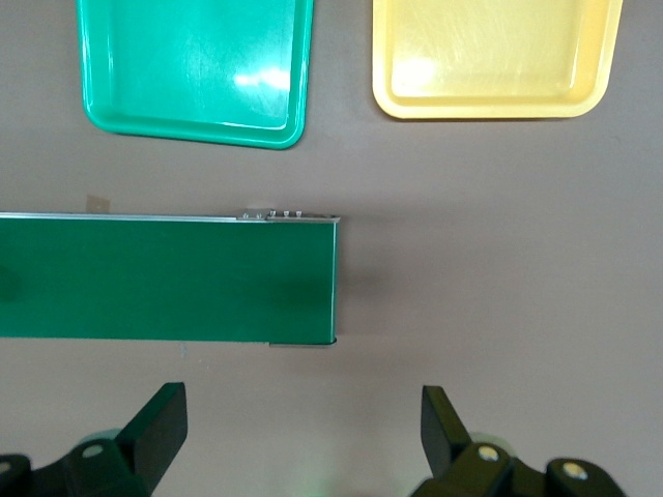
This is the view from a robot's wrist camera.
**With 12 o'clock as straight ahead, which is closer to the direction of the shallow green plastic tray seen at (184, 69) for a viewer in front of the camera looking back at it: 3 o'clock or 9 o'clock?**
3 o'clock

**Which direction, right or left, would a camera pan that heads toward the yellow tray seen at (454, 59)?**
right

